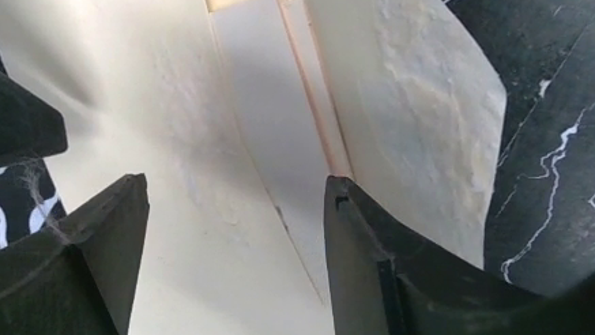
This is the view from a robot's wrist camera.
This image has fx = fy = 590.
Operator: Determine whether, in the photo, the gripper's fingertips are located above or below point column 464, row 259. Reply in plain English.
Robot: The gripper's fingertips appear above point column 464, row 259 in the photo.
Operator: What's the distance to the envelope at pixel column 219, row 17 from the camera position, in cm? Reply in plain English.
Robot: Around 17.5 centimeters.
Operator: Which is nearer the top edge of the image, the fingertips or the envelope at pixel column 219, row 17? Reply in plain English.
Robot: The envelope at pixel column 219, row 17 is closer to the top edge than the fingertips.
